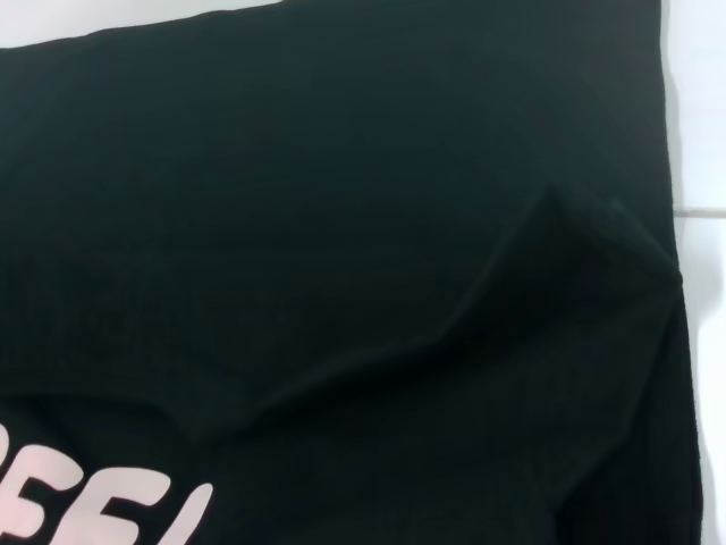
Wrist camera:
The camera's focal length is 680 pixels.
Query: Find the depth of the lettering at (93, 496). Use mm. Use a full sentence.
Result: In camera coordinates, the lettering at (93, 496) has a depth of 271 mm.
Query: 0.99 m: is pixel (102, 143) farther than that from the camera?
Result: No.
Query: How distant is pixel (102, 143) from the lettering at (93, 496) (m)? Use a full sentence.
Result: From the lettering at (93, 496) to pixel (102, 143) it is 0.249 m.
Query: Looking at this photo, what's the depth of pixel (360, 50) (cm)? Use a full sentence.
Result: The z-distance from the camera to pixel (360, 50) is 44.1 cm.
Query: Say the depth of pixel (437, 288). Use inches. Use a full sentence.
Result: Along the camera's viewing axis, pixel (437, 288) is 11.6 in out.
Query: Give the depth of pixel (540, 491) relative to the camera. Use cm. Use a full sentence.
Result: The z-distance from the camera to pixel (540, 491) is 22.8 cm.
